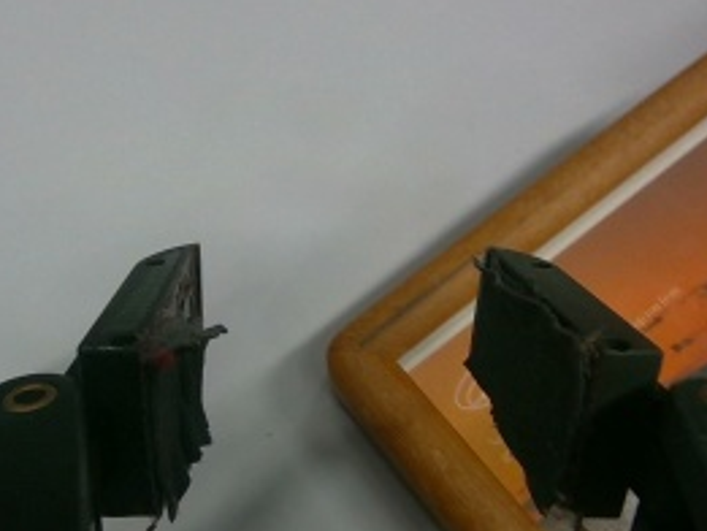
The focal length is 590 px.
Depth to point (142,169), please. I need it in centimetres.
17.7 centimetres.
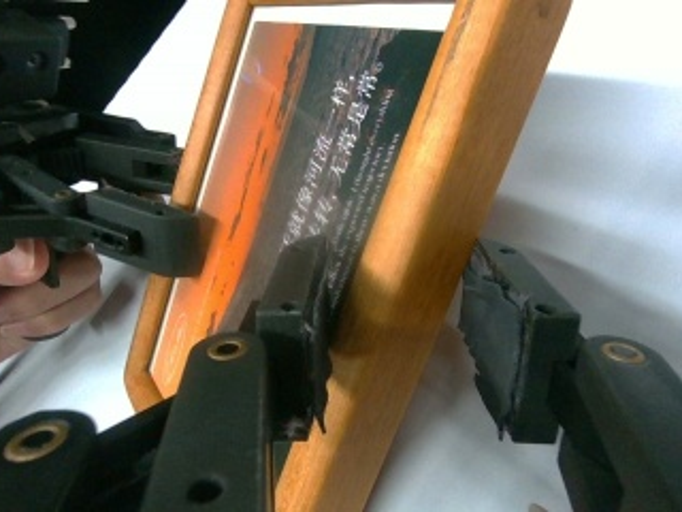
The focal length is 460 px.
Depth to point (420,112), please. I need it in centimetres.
8.3 centimetres.
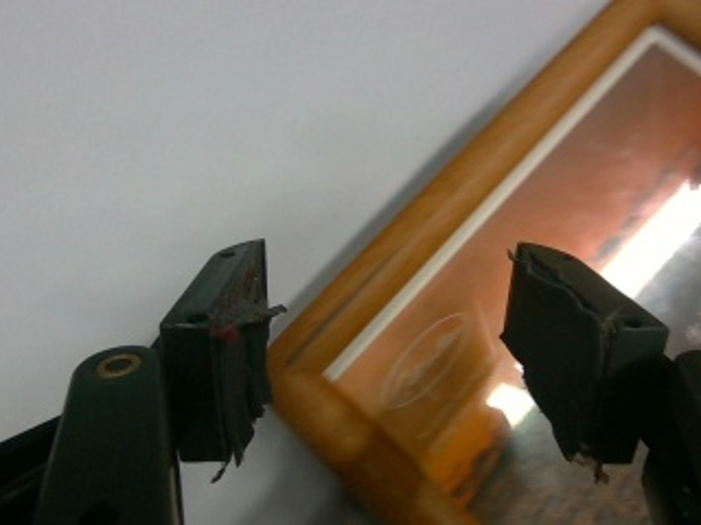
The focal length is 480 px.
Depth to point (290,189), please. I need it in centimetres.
17.0 centimetres.
